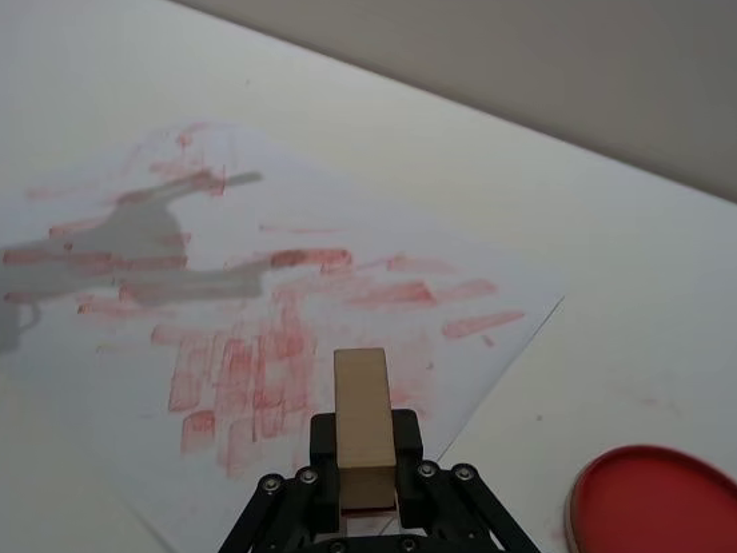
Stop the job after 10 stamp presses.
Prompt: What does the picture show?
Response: A black gripper holds a tan wooden block over white paper covered in red marks, with a round red item at the lower right of a white table.

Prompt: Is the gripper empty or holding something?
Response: The gripper is holding something.

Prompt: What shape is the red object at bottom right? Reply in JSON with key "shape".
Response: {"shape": "round"}

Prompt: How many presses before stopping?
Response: 10 presses

Prompt: what is distance of point (19, 466) to the camera
I need it in cm. Answer in a sentence.
Response: Point (19, 466) lies at roughly 17.9 cm from the camera.

